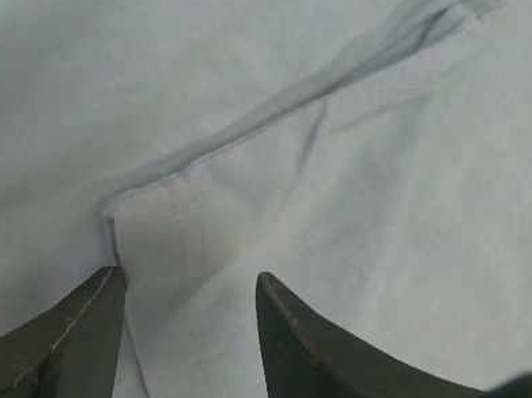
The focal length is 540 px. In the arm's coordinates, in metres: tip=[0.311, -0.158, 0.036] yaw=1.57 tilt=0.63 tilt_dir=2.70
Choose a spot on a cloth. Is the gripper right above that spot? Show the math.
Cloth: at (196, 88)
Going straight down, the gripper lands at: (173, 263)
Offset right in the image ≈ 0.007 m
Offset up in the image ≈ 0.052 m
Image right, in the arm's axes = (cos(yaw), sin(yaw)) = (cos(1.57), sin(1.57)) = (0.001, 1.000)
Image up, in the arm's axes = (-sin(yaw), cos(yaw)) = (-1.000, 0.001)
Move = offset right × image right + offset up × image up = 0.007 × (0.001, 1.000) + 0.052 × (-1.000, 0.001) = (-0.052, 0.007) m
Goal = tip + move = (0.311, -0.158) + (-0.052, 0.007) = (0.259, -0.151) m
Distance to move = √((-0.052)² + 0.007²) = 0.052 m
Lined up (within 0.02 m)? 0.052 ≥ 0.02, so no
